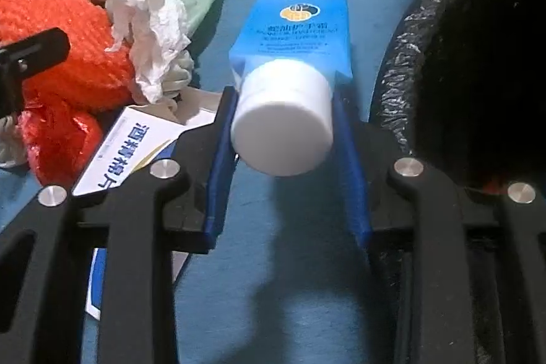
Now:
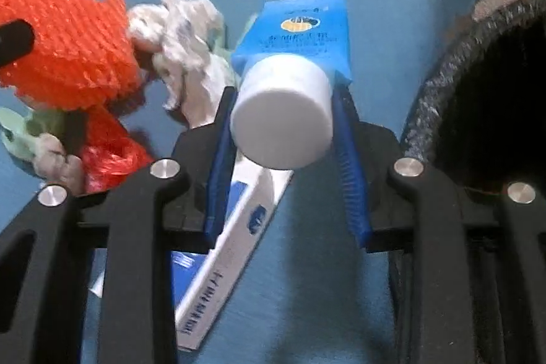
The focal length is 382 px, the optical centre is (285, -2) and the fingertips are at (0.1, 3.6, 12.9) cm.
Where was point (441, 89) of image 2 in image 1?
[422, 23]
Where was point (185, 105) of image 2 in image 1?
[132, 50]
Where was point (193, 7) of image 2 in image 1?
out of view
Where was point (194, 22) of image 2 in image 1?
out of view
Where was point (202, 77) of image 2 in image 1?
[147, 17]
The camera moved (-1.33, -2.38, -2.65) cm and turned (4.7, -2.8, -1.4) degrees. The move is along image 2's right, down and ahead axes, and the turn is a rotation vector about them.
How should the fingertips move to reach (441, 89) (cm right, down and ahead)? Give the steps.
Match in image 1: (422, 23)
Lens distortion: too large to triangulate
Depth ≈ 21.2 cm
Right of the camera ≈ 9.4 cm
Down from the camera ≈ 5.5 cm
From the fingertips = (right, down, depth) − fingertips = (9.4, 5.5, 21.2) − (0.1, 3.6, 12.9) = (9.3, 1.9, 8.3) cm
Is that point where the fingertips would close? no
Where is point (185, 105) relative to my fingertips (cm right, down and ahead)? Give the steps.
Match in image 1: (132, 50)
Lens distortion: too large to triangulate
Depth ≈ 22.7 cm
Right of the camera ≈ -6.3 cm
Down from the camera ≈ 6.7 cm
From the fingertips = (right, down, depth) − fingertips = (-6.3, 6.7, 22.7) − (0.1, 3.6, 12.9) = (-6.4, 3.1, 9.8) cm
Is that point where the fingertips would close? no
